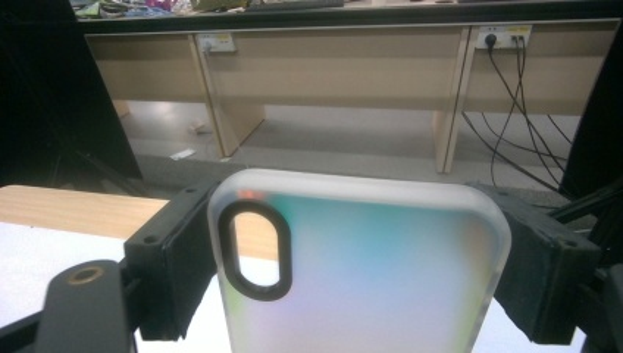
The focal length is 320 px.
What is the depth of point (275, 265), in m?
0.326
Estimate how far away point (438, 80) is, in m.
1.346
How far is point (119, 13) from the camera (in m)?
1.523
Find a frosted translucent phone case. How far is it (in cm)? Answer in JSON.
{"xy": [394, 253], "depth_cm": 7.6}
